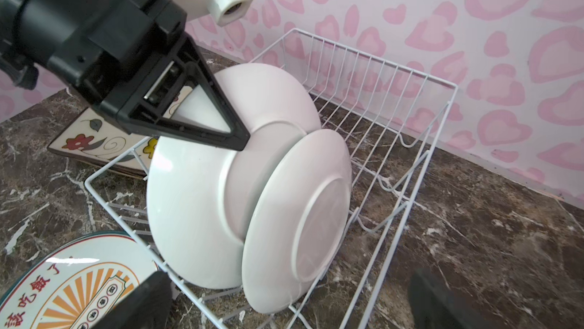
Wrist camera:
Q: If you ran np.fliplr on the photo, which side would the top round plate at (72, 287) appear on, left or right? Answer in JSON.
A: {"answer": "right"}
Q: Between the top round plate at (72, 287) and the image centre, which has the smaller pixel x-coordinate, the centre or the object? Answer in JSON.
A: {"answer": "the object"}
